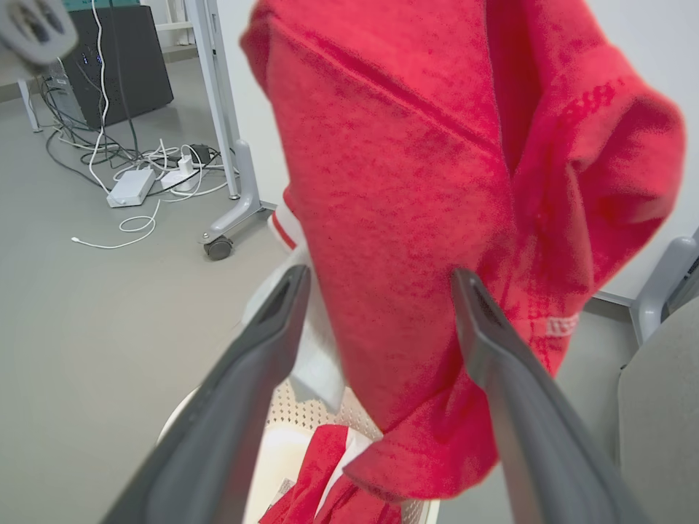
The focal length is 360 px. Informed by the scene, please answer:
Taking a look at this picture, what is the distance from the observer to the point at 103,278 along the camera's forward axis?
2.869 ft

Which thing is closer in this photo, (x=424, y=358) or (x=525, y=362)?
(x=525, y=362)

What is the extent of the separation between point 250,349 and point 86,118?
194.6 cm

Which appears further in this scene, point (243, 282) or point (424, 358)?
point (243, 282)

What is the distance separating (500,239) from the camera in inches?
4.00

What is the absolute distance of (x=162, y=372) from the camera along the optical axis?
0.666 metres

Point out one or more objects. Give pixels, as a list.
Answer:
- black box [117,66]

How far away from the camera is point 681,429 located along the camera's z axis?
29.8 cm

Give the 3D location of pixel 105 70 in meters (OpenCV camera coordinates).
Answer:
(-1.023, -0.804, 1.537)

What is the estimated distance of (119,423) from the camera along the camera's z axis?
0.594 meters

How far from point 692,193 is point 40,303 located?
1.286 meters

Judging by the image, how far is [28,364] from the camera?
692mm

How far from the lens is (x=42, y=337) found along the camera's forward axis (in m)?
0.741

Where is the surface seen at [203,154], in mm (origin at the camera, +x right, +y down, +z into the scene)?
(-524, -388, 1321)

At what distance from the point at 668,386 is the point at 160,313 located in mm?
861

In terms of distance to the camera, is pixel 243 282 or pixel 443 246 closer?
pixel 443 246

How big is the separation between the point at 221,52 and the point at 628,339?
1060 mm

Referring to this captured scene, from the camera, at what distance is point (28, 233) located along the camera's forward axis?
103.0cm
